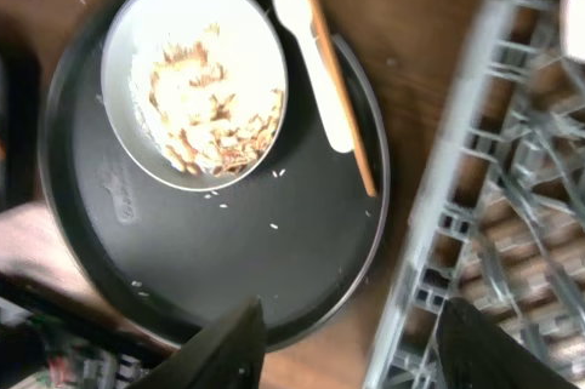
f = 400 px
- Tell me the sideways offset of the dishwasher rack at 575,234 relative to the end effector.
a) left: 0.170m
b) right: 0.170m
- b) right: 0.170m
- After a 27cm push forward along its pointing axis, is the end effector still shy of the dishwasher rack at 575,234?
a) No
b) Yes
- a) No
